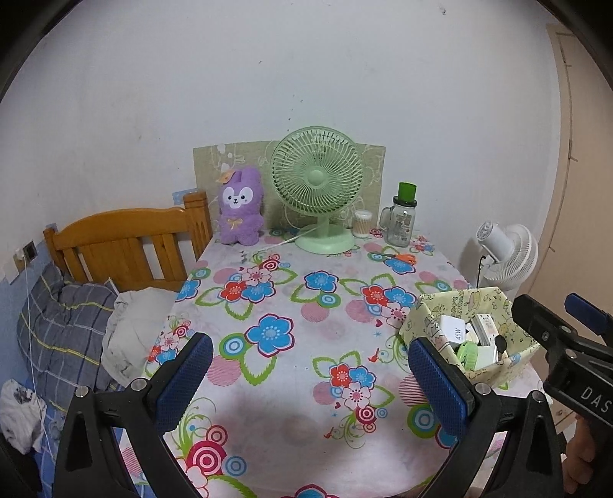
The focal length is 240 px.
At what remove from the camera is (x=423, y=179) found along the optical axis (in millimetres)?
708

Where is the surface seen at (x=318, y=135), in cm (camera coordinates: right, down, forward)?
(1.9, -28.0, 44.2)

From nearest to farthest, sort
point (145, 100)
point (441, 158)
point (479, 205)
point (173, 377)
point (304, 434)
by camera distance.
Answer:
point (173, 377), point (304, 434), point (145, 100), point (441, 158), point (479, 205)

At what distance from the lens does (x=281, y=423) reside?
0.256m

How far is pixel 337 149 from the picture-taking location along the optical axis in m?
0.451

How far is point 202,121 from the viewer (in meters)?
0.553

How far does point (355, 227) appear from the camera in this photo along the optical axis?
719mm

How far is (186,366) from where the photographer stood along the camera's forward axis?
0.080 meters

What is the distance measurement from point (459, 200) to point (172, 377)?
3.201 feet

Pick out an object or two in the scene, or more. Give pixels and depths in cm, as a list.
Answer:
- flowered tablecloth (291,303): 46.1 cm

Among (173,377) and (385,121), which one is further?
(385,121)

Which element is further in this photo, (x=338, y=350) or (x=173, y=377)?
(x=338, y=350)

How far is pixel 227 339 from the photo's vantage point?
14.81 inches

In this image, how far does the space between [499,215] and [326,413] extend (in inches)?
42.31

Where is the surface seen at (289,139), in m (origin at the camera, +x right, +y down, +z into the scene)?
(-0.044, -0.277, 0.453)

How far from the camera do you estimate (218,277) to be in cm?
53.1

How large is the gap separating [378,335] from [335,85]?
2.184 ft

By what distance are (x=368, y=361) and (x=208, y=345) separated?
301mm
